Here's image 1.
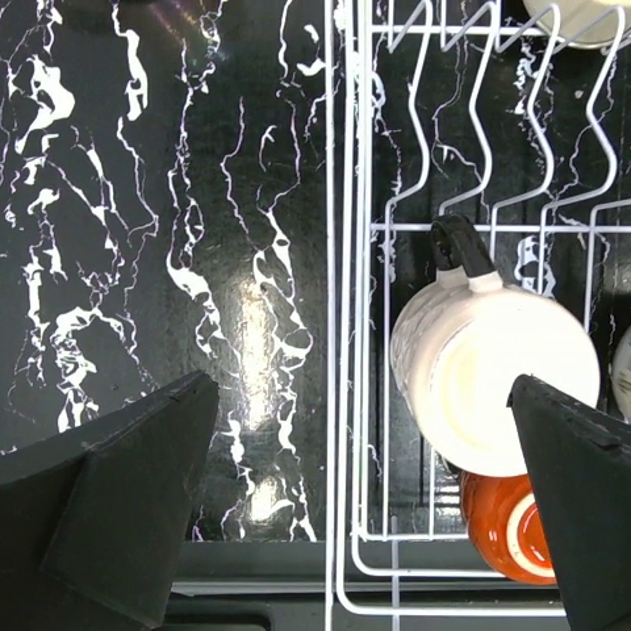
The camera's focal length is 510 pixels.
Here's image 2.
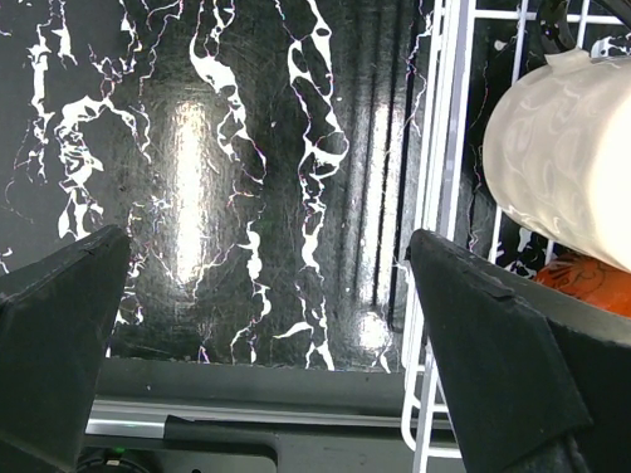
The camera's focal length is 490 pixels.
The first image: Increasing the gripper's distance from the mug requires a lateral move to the left.
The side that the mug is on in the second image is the right.
